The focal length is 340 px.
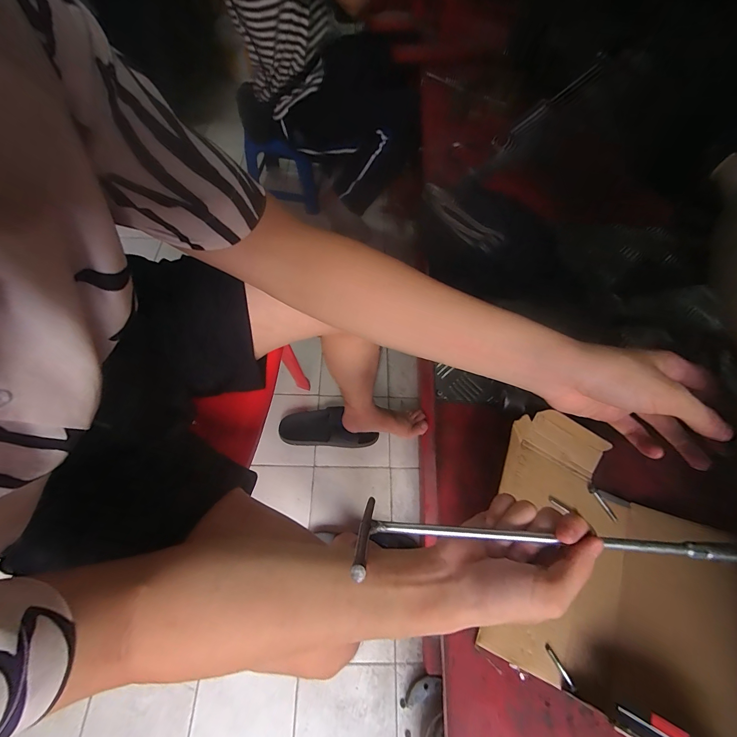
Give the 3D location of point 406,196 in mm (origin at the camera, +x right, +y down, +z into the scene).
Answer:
(119, -541, 1063)

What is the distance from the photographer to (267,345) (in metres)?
0.504

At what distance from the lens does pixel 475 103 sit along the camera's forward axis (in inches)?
30.87

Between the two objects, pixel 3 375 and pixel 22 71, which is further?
pixel 3 375

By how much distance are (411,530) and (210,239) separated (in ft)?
0.868

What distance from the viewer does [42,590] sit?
21.0 cm

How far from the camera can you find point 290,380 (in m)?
0.957

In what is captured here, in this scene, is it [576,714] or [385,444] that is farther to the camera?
[385,444]

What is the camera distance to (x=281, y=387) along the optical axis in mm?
943

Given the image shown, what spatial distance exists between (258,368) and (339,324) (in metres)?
0.259

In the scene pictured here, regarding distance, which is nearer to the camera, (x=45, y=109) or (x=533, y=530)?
(x=45, y=109)

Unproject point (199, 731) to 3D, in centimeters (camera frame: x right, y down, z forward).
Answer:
(-31.5, 67.9, 63.0)

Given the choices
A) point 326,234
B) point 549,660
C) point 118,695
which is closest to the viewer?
point 326,234

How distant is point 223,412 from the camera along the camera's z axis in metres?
0.534

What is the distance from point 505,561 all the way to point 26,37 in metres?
0.397

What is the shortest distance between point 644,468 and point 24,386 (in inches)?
23.76

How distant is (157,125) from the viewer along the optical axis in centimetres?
20.6

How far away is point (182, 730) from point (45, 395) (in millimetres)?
773

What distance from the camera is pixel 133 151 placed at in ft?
0.663

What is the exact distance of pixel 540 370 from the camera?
263mm

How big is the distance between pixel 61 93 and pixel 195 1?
135.9 centimetres

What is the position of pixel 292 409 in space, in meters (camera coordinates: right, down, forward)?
(-0.206, 0.112, 0.916)

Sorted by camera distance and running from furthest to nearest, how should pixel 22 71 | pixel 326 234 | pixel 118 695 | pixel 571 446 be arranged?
pixel 118 695 > pixel 571 446 > pixel 326 234 > pixel 22 71
